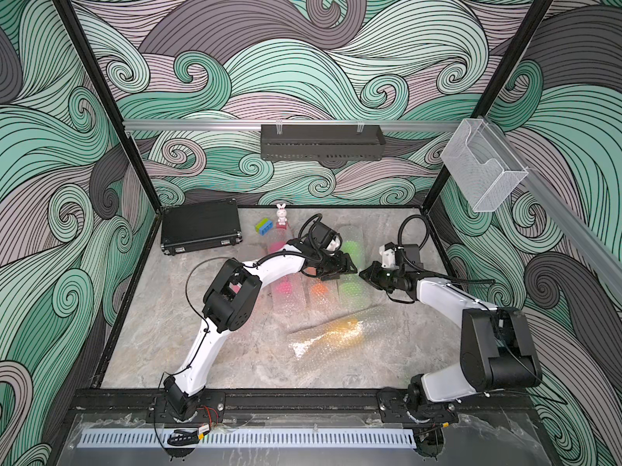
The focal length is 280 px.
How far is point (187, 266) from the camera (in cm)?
103.8
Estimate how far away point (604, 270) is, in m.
0.568
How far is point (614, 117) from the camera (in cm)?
57.8
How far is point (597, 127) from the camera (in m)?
0.605
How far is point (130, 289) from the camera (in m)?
1.039
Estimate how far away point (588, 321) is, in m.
0.625
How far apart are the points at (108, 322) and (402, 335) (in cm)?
94.4
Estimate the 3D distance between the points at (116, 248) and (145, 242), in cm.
19.6
